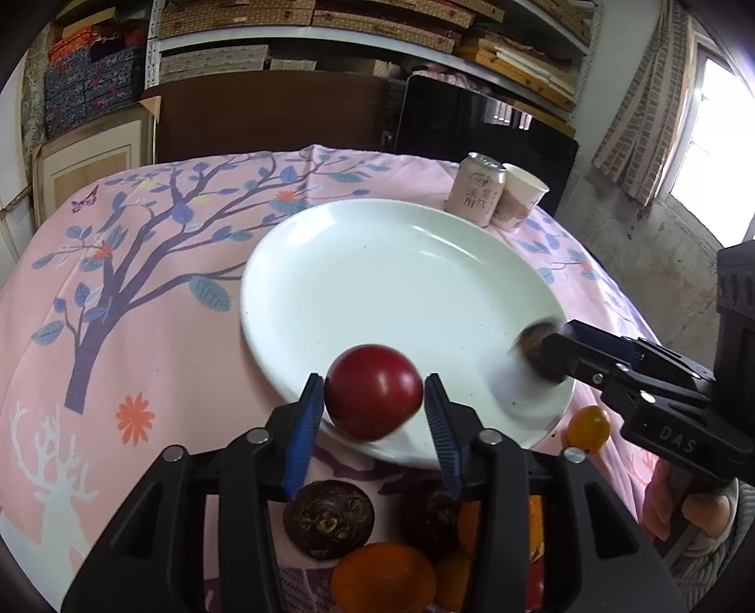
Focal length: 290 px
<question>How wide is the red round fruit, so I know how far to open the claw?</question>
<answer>Maybe 39 mm.</answer>
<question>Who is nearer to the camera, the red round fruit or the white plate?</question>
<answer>The red round fruit is nearer.</answer>
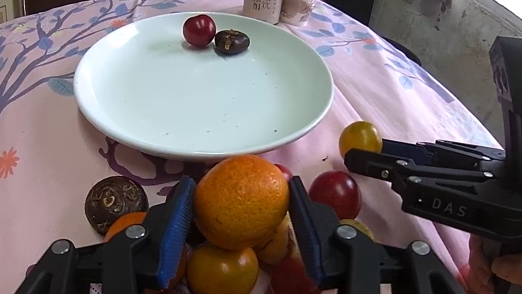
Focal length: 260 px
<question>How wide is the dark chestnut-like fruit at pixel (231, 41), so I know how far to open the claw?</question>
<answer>Maybe 44 mm.</answer>
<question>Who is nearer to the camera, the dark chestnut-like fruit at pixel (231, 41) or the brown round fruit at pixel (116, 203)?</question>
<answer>The brown round fruit is nearer.</answer>
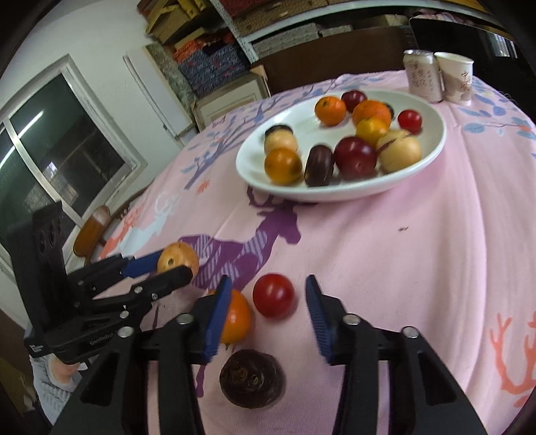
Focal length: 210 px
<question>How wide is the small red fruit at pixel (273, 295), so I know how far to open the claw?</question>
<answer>Maybe 29 mm.</answer>
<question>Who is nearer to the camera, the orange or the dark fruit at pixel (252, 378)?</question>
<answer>The dark fruit is nearer.</answer>
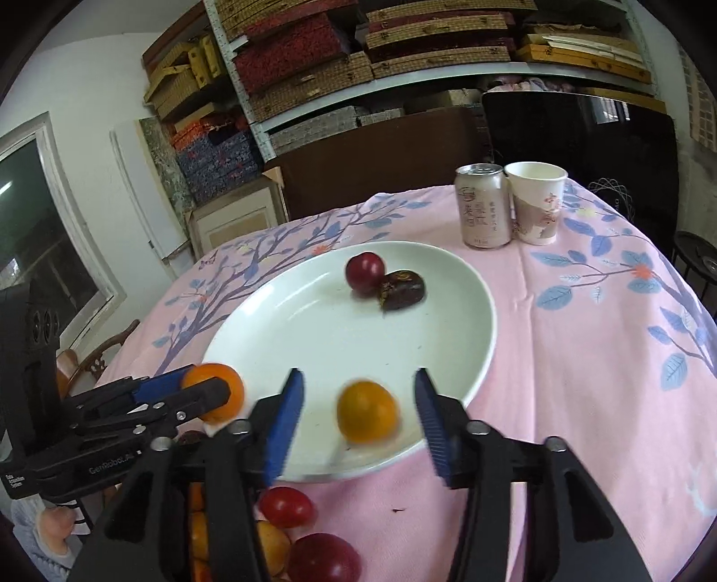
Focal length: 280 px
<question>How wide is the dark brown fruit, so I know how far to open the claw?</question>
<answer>Maybe 44 mm.</answer>
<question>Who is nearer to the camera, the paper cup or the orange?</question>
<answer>The orange is nearer.</answer>
